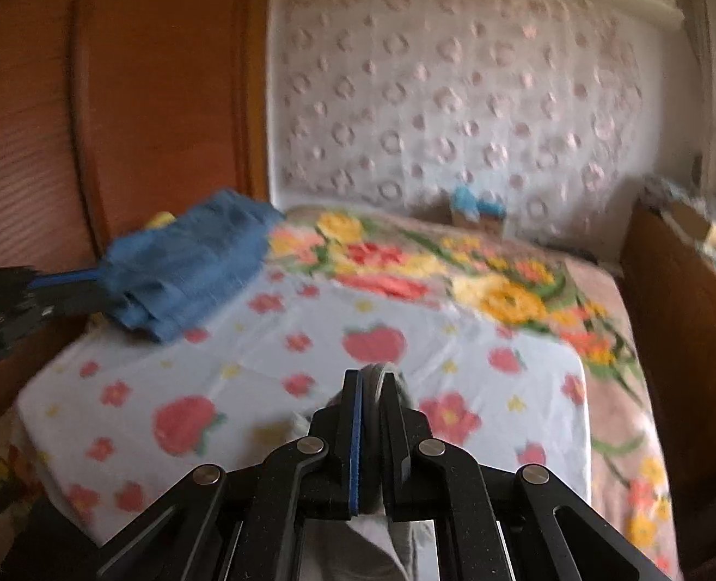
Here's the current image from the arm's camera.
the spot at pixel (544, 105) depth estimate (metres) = 1.5
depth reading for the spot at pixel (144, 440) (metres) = 0.3
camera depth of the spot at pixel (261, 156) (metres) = 2.2
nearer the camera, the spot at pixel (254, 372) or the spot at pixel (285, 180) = spot at pixel (254, 372)
